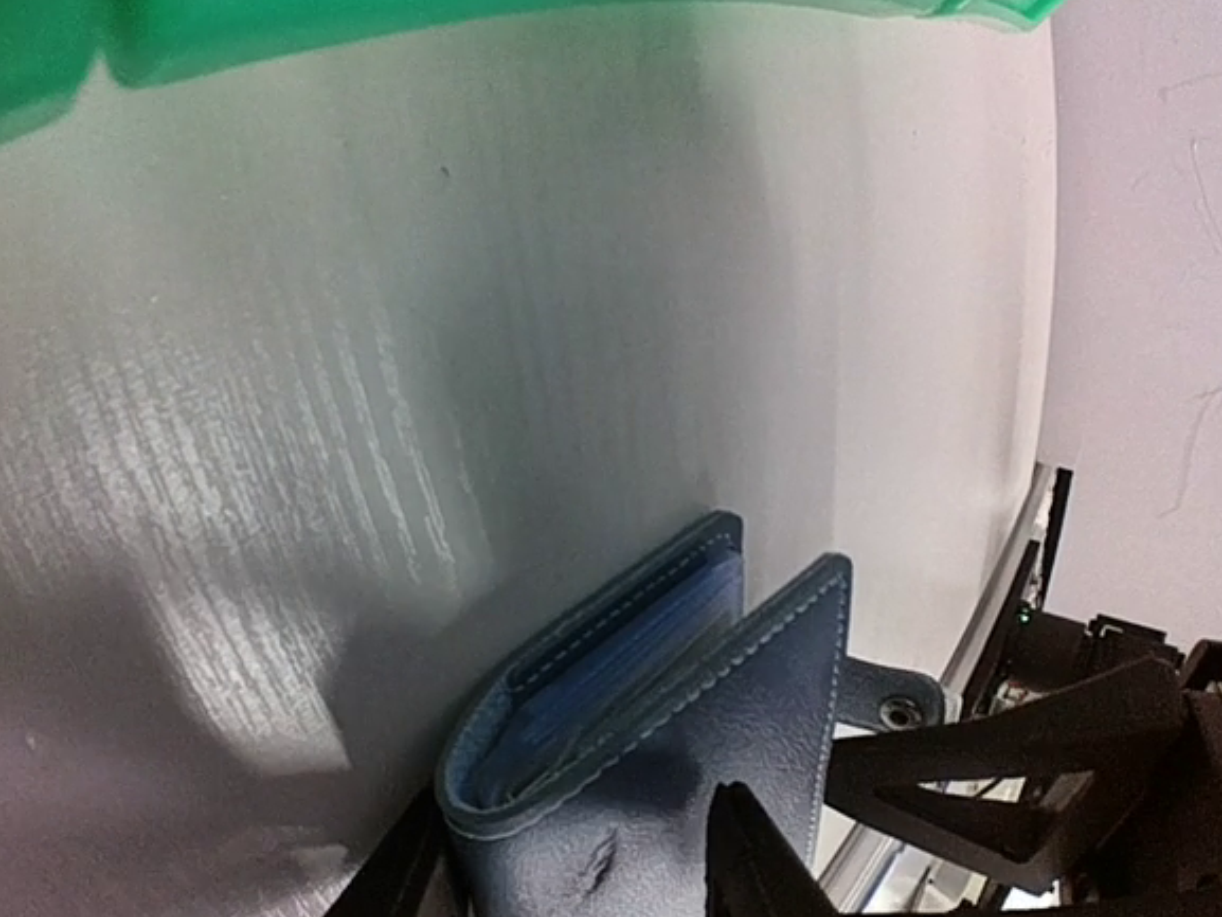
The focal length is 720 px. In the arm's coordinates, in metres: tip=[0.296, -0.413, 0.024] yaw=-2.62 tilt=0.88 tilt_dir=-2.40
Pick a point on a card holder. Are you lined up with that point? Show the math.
Card holder: at (644, 801)
Where the gripper would land if it went straight down: (579, 822)
Gap right in the image ≈ 0.003 m
Gap up in the image ≈ 0.006 m
Image right, in the arm's axes = (cos(yaw), sin(yaw)) = (cos(-2.62), sin(-2.62)) = (-0.867, -0.498)
Image up, in the arm's axes = (-sin(yaw), cos(yaw)) = (0.498, -0.867)
Move = gap right × image right + gap up × image up = 0.003 × (-0.867, -0.498) + 0.006 × (0.498, -0.867) = (0.000, -0.007) m
Target = tip + move = (0.296, -0.413) + (0.000, -0.007) = (0.296, -0.420) m
Distance to move = √(0.000² + (-0.007)²) = 0.007 m
Lined up (within 0.02 m)? 0.007 < 0.02, so yes
